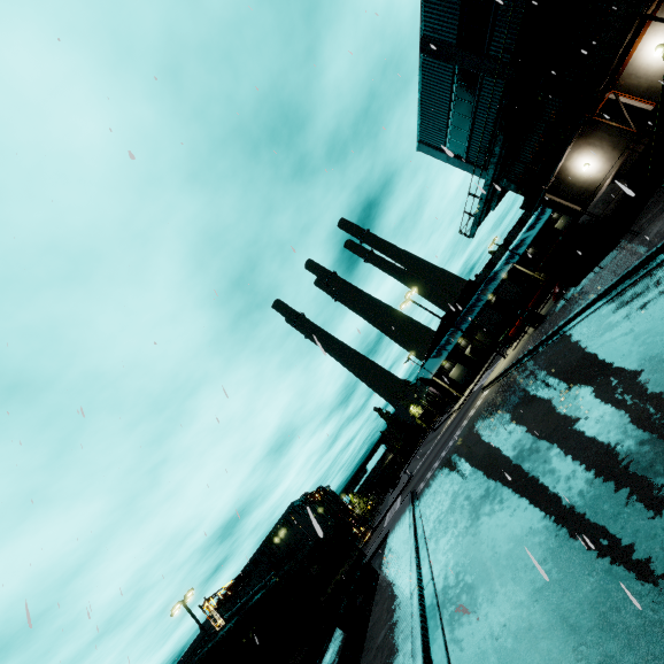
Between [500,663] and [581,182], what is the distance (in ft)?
87.7

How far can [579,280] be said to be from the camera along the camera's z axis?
697 inches

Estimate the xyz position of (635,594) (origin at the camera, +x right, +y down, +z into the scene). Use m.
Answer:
(3.08, 2.65, 3.81)

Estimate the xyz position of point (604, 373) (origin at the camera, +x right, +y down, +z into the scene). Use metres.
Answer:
(6.31, 0.96, 8.60)

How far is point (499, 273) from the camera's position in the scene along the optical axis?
212 ft

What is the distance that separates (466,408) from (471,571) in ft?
109

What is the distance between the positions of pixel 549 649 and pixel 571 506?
2341 mm

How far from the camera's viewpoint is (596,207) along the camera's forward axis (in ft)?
59.7

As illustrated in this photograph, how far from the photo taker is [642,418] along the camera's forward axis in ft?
19.2

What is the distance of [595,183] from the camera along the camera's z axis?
22.9 meters

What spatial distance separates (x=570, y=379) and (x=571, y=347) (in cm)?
309

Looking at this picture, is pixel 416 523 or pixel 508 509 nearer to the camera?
pixel 508 509

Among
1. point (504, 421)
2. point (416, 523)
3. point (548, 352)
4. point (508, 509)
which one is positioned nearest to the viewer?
point (508, 509)

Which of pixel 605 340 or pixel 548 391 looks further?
pixel 548 391

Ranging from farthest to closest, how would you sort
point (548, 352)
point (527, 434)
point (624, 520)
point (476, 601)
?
point (548, 352), point (527, 434), point (476, 601), point (624, 520)

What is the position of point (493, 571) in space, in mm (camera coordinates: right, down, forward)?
(3142, 4643, 7257)

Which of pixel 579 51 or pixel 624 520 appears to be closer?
pixel 624 520

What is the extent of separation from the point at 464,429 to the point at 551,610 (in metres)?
25.0

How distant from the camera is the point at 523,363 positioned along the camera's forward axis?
22009 millimetres

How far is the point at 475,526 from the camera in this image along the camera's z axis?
10176 mm

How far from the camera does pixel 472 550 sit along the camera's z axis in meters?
9.10

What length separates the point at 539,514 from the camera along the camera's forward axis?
703 cm

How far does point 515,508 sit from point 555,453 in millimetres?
1519
